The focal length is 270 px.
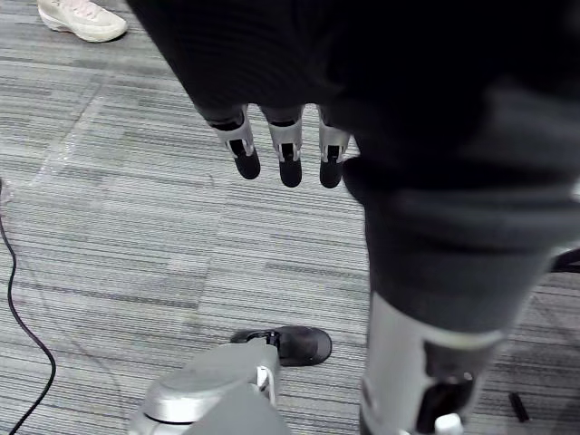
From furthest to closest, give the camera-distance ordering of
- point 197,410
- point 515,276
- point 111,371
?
point 111,371 > point 197,410 > point 515,276

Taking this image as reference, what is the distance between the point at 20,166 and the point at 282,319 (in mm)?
733

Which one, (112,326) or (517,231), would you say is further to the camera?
(112,326)

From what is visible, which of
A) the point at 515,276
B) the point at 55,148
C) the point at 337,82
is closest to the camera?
the point at 337,82

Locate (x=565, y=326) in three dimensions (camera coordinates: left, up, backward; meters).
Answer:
(-0.556, -0.209, -0.566)

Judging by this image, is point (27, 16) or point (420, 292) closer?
point (420, 292)

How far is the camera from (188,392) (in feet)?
0.672

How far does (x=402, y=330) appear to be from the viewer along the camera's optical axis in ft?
0.365

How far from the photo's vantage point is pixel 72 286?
56.9cm

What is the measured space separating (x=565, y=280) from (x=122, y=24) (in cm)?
133.2

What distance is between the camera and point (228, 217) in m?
0.626

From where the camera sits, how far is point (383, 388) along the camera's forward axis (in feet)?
0.437

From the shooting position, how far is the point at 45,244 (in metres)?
0.598

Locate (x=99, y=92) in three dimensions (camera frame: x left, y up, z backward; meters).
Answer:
(0.540, 0.362, -0.747)

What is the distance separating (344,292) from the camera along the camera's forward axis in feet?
1.888

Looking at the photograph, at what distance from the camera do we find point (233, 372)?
0.257 meters

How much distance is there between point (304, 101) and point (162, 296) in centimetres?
59.9

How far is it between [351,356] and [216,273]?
0.320 meters

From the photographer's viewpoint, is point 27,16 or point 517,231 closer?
point 517,231

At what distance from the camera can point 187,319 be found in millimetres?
552

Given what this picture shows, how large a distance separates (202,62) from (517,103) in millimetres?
74

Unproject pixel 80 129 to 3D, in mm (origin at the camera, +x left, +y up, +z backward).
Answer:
(559, 249, -705)

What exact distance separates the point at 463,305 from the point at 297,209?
0.551m
